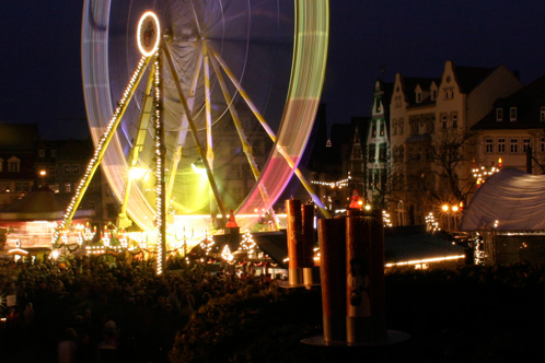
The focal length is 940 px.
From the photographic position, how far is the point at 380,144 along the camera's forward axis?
7765 centimetres

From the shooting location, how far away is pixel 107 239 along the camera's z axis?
3531 centimetres

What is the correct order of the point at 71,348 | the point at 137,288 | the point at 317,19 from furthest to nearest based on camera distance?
the point at 317,19
the point at 137,288
the point at 71,348

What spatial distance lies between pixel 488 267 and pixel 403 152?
2348 inches

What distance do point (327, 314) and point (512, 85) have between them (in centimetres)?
6316

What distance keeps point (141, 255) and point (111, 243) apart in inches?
147

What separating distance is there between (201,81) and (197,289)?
40.0ft

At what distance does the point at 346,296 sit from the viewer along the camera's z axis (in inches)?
313

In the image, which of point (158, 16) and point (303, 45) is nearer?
point (303, 45)

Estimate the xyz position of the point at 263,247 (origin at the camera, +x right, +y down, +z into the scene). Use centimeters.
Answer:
(-25, 169, 2432)

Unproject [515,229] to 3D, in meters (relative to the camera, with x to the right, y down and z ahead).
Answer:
(6.67, 1.29, 26.18)

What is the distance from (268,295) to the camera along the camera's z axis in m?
10.8

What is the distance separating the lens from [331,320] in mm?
7947

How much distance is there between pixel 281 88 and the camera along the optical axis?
2746cm

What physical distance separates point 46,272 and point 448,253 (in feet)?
36.9

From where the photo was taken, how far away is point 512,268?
532 inches

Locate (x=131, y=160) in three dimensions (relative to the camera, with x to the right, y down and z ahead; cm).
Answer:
(-517, -78, 3439)

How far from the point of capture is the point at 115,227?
37596mm

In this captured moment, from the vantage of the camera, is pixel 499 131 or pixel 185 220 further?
pixel 499 131

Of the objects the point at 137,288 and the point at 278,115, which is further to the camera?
the point at 278,115

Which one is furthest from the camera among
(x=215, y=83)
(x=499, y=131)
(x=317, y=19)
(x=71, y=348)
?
(x=499, y=131)

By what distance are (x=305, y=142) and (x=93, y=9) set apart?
1151cm

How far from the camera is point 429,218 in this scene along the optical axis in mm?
56338
